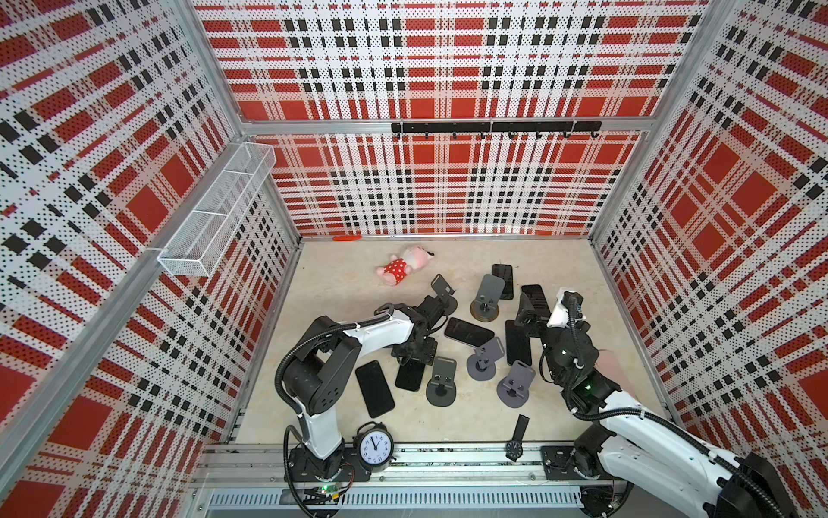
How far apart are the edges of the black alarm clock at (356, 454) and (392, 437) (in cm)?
8.7
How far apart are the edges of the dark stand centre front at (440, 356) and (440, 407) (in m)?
0.15
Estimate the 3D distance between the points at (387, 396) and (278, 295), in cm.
56.3
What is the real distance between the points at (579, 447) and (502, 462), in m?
0.19
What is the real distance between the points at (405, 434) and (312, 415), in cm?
37.1
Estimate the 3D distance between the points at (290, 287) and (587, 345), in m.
0.94
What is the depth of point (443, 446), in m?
0.78
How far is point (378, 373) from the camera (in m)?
0.89
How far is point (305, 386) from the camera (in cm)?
48.2
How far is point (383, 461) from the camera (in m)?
0.72
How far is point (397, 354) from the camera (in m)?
0.83
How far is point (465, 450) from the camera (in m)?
0.78
